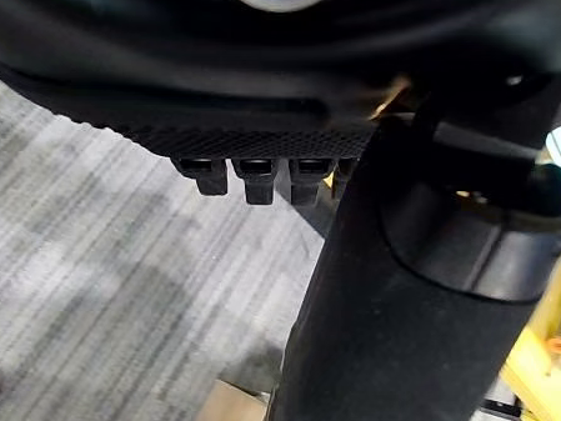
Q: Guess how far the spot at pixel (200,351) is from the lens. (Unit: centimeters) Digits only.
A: 57.4
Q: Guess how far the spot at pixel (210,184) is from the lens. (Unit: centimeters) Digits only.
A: 17.6
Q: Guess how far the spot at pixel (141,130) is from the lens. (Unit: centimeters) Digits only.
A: 7.6
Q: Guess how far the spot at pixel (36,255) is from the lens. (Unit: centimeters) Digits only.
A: 48.3
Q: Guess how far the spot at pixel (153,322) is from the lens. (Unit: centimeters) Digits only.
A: 54.2
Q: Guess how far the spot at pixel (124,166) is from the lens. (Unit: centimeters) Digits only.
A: 55.2
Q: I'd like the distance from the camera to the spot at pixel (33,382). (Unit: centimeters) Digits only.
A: 45.9
